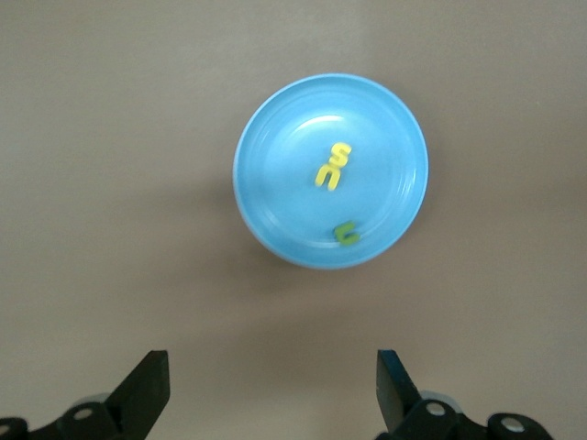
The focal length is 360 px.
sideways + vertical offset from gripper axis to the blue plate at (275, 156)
1.1 cm to the left / 11.4 cm up
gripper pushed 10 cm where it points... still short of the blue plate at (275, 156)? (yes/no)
Yes
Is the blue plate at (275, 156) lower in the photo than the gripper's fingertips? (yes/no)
No
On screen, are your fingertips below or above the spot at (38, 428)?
Above
